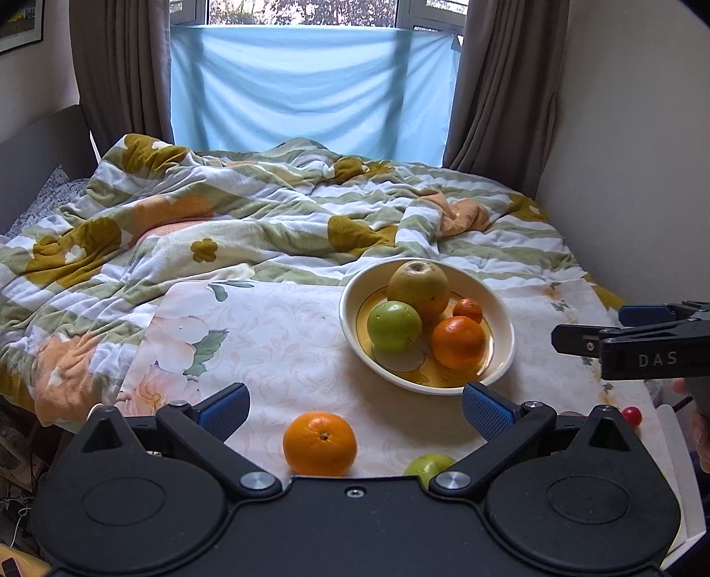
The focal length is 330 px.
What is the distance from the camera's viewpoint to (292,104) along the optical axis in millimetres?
1202

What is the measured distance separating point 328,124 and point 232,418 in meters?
1.439

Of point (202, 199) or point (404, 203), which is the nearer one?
point (202, 199)

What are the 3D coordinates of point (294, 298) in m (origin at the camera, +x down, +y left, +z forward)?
(-0.014, 0.071, 0.381)

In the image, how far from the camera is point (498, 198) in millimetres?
1002

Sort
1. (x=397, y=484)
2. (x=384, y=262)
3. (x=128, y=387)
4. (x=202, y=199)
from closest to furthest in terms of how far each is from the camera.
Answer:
(x=397, y=484)
(x=128, y=387)
(x=384, y=262)
(x=202, y=199)

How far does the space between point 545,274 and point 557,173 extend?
61.8 centimetres

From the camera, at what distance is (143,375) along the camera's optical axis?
0.282 metres

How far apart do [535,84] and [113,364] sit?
1.617 meters

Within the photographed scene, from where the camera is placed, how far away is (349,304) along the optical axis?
0.344 meters

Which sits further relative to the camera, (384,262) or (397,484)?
(384,262)

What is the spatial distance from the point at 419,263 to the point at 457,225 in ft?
1.888

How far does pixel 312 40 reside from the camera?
3.303 ft

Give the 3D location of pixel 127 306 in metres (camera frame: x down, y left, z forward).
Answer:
(-0.011, 0.482, 0.578)

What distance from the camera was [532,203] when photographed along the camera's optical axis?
1.064 metres

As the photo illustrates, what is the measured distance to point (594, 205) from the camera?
869 mm

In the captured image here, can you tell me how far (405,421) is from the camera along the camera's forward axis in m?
0.283

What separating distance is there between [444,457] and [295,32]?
58.49 inches

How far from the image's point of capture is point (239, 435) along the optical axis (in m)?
0.259

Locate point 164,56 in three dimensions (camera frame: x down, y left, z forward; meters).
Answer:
(-0.989, 0.744, 0.832)

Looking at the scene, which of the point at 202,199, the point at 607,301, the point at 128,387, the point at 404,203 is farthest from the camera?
the point at 404,203

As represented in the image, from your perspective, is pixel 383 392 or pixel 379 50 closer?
pixel 383 392

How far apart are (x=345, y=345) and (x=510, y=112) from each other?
1.305m
